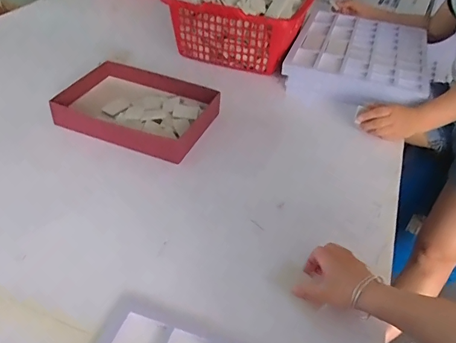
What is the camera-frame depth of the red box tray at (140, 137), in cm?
90.9
